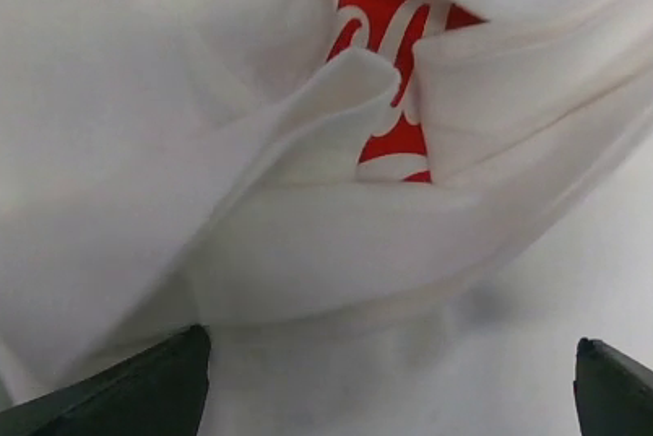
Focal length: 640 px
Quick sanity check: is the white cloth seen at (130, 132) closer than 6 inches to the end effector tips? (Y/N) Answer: Y.
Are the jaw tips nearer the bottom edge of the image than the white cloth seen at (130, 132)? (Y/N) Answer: Y.
